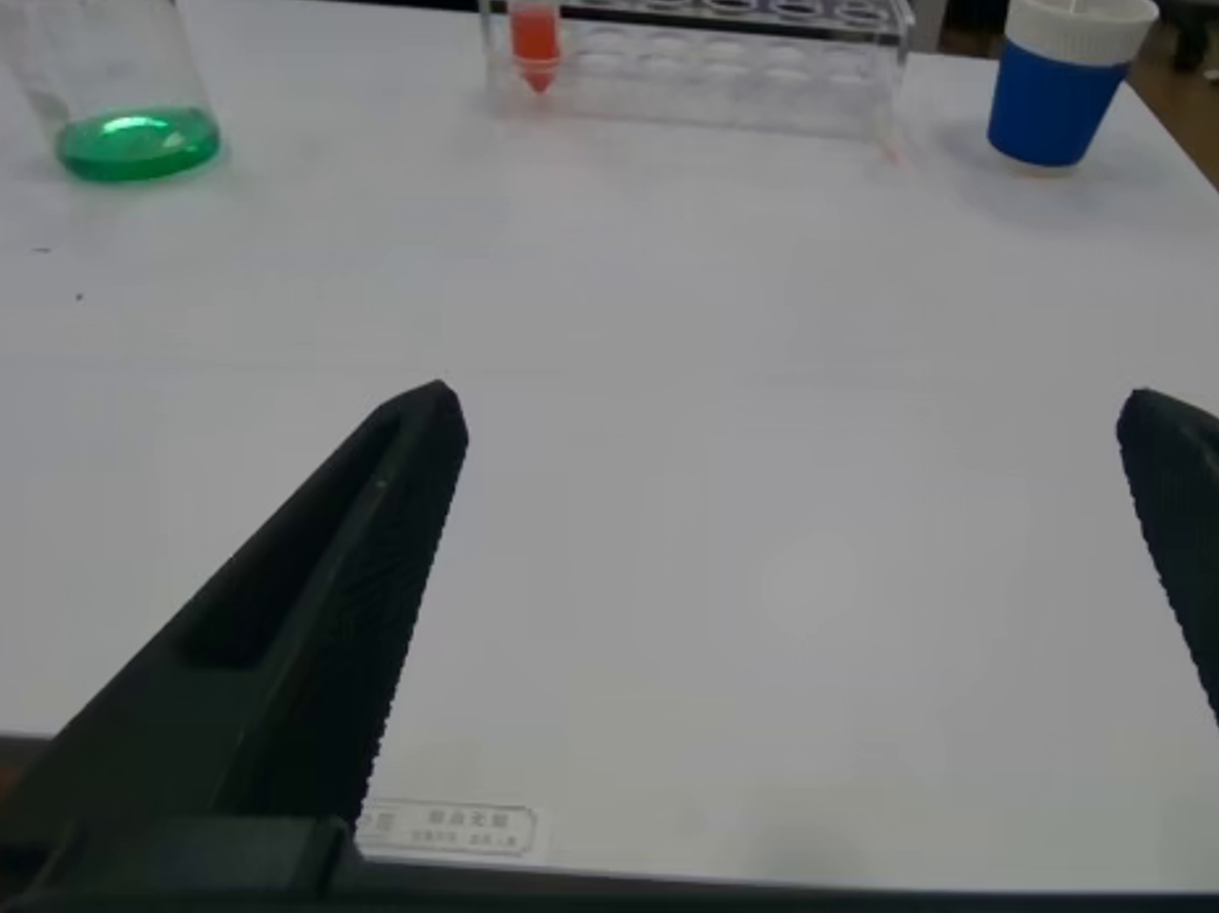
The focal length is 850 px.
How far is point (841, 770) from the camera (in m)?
0.230
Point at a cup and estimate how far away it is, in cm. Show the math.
Location: (1081, 22)
Edge pixels: (1001, 64), (1120, 82)
Size in the image = sqrt((1120 - 1001)^2 + (82 - 64)^2) = 120 px
True size ≈ 6.4 cm
Distance = focal length * true size / size in the image = 850 * 6.4 / 120 = 45.3 cm
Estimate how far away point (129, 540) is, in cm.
26.5
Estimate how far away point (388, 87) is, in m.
0.519
